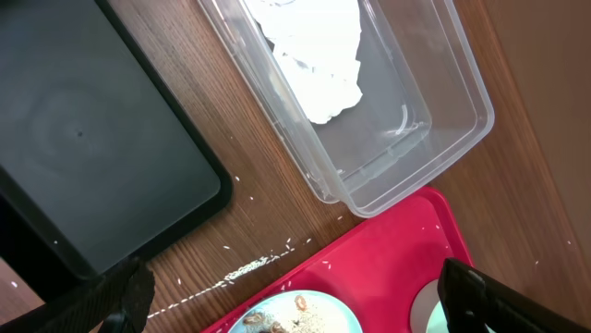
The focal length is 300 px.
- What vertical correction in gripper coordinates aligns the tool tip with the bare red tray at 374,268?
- Down: 218 mm.
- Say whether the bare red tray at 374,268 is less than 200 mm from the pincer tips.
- No.
